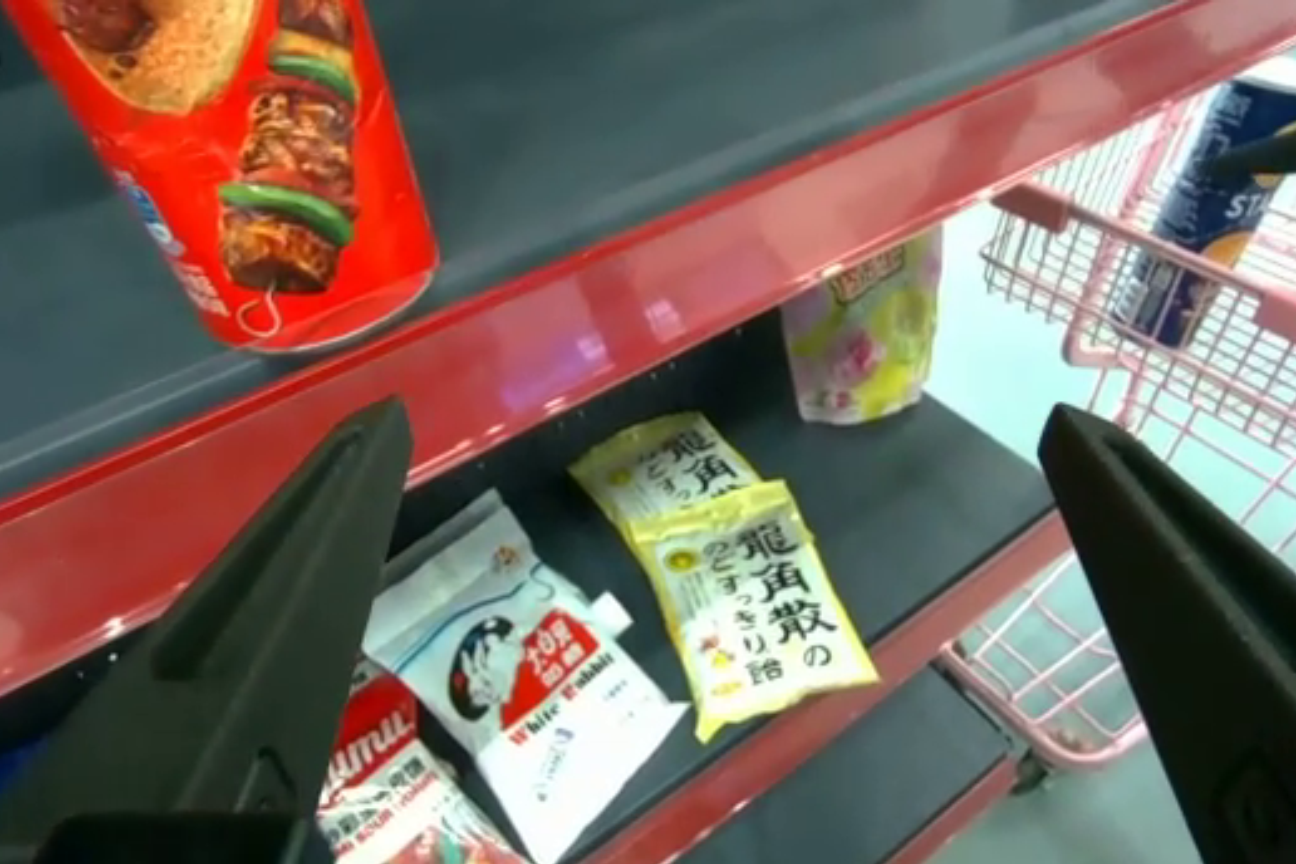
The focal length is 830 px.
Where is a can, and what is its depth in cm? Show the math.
Location: (227, 96)
Edges: (132, 201), (376, 46)
Size in pixels = sqrt((376 - 132)**2 + (201 - 46)**2) = 289 px
Physical size ~ 6.5 cm
Depth = focal length * physical size / size in pixels = 830 * 6.5 / 289 = 18.7 cm
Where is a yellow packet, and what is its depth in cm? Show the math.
Location: (757, 619)
Edges: (670, 632), (827, 579)
Size in pixels = sqrt((827 - 670)**2 + (632 - 579)**2) = 166 px
Physical size ~ 12.5 cm
Depth = focal length * physical size / size in pixels = 830 * 12.5 / 166 = 62.5 cm
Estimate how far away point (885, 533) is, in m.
0.683
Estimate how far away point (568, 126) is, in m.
0.292
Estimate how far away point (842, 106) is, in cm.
28.2
